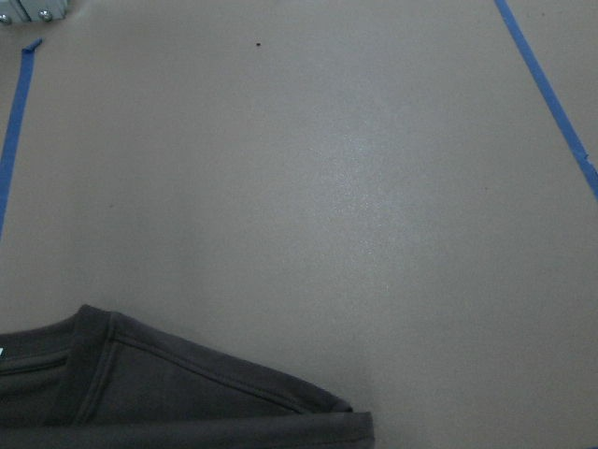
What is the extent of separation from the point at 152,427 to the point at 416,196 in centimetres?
20.9

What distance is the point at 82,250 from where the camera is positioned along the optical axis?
0.273 metres

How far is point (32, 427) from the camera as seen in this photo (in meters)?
0.226

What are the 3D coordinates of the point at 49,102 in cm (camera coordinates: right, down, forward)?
(-19.1, -9.2, 32.8)

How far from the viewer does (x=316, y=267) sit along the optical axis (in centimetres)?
26.8

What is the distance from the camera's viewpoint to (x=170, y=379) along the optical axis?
237 mm

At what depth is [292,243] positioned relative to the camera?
10.84 inches

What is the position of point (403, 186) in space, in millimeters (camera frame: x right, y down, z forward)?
(70, -25, 294)

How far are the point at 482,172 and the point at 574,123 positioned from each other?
88mm

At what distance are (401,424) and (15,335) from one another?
223mm

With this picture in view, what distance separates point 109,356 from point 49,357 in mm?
35

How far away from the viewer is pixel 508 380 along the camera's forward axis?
0.780 ft

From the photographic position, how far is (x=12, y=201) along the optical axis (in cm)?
28.9

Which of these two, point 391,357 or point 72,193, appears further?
point 72,193

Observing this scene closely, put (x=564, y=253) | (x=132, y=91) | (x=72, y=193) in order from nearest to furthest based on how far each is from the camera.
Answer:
(x=564, y=253) < (x=72, y=193) < (x=132, y=91)

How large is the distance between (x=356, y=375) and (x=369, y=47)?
25.8cm

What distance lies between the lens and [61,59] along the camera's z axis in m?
0.349

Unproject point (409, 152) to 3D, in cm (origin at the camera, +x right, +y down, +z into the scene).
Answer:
(7.8, -5.0, 30.7)

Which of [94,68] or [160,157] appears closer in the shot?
[160,157]

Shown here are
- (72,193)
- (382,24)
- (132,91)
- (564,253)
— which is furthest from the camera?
(382,24)

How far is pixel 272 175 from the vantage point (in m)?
0.299

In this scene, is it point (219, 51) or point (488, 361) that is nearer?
point (488, 361)

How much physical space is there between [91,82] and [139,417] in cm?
25.1
